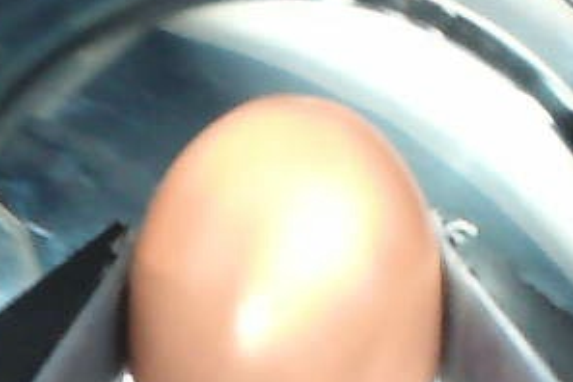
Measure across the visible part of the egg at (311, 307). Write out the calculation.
True span ≈ 4.1 cm
Opposite edges: (128, 307), (440, 307)
Apparent span = 440 - 128 = 312 px
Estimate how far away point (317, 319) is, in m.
0.10
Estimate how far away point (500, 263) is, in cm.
16.4
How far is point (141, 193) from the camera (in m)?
0.17
